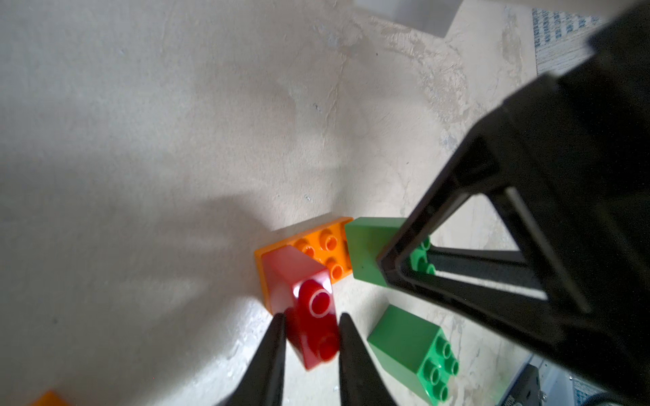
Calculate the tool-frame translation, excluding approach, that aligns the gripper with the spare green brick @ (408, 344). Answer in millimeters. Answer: Right: 57 mm and down: 48 mm
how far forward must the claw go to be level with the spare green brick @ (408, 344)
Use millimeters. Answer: 22 mm
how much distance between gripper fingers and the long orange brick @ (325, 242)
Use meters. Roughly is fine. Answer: 0.04 m
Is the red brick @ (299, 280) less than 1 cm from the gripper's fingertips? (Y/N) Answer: N
